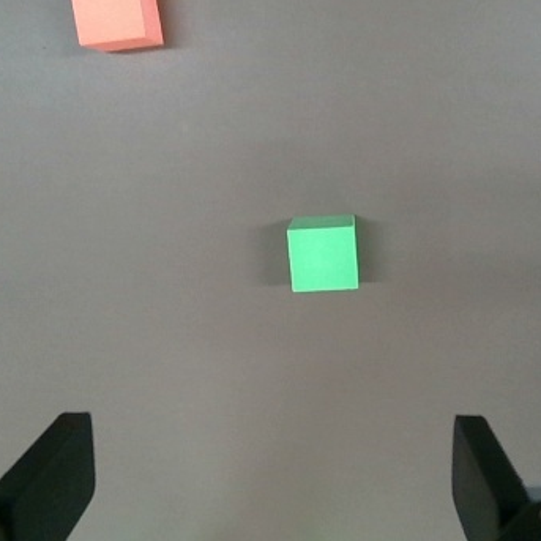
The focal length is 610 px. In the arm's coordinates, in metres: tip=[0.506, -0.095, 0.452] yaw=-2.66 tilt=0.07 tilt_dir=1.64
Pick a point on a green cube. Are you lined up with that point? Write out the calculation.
Green cube: pixel (322, 251)
Going straight down, the gripper lands at: (312, 216)
Offset right in the picture ≈ 0.009 m
Offset up in the picture ≈ -0.027 m
Picture right, in the arm's axes = (cos(yaw), sin(yaw)) = (cos(-2.66), sin(-2.66)) = (-0.886, -0.463)
Picture up, in the arm's axes = (-sin(yaw), cos(yaw)) = (0.463, -0.886)
Move = offset right × picture right + offset up × picture up = 0.009 × (-0.886, -0.463) + (-0.027) × (0.463, -0.886) = (-0.020, 0.020) m
Target = tip + move = (0.506, -0.095) + (-0.020, 0.020) = (0.486, -0.075) m
Length of the move = √((-0.020)² + 0.020²) = 0.028 m
Lined up (within 0.02 m)? 0.028 ≥ 0.02, so no
